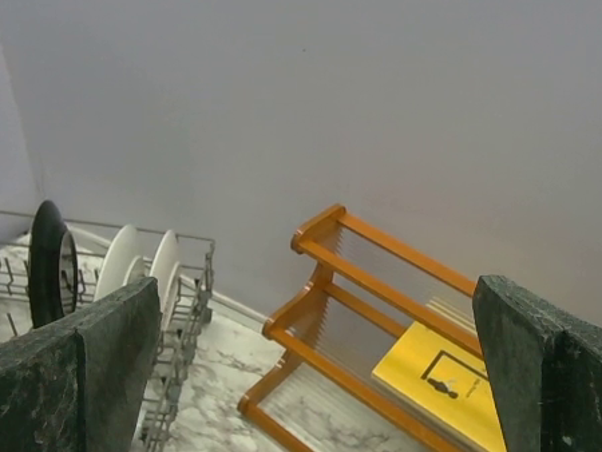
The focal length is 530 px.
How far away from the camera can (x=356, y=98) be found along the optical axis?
67.3 cm

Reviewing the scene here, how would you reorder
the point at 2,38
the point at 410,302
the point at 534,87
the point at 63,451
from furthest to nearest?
the point at 2,38, the point at 410,302, the point at 534,87, the point at 63,451

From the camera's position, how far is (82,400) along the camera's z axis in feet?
0.34

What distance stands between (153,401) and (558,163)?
64.3 centimetres

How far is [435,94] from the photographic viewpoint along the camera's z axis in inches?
24.37

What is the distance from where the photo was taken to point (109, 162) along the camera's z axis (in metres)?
0.97

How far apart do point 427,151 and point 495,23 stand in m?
0.17

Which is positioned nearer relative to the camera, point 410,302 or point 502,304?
point 502,304

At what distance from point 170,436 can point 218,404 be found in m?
0.08

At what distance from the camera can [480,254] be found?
2.281ft

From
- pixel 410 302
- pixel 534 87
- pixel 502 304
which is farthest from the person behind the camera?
pixel 410 302

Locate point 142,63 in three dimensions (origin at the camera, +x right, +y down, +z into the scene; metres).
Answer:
(-0.241, -0.248, 0.820)

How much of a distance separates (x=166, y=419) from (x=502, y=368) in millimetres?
731

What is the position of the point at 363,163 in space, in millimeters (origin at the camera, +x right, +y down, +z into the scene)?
(86, -85, 717)

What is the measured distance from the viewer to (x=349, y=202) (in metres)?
0.76

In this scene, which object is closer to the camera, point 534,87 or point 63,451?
point 63,451

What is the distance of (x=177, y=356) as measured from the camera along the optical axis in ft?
2.48

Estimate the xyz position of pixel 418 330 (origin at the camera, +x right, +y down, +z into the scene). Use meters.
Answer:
(0.167, 0.149, 0.740)

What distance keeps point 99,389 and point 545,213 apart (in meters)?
0.62

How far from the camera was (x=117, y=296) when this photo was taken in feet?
0.43

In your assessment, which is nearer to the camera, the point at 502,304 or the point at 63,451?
the point at 63,451

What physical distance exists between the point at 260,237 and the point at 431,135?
1.166 feet

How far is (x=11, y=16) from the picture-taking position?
2.954ft
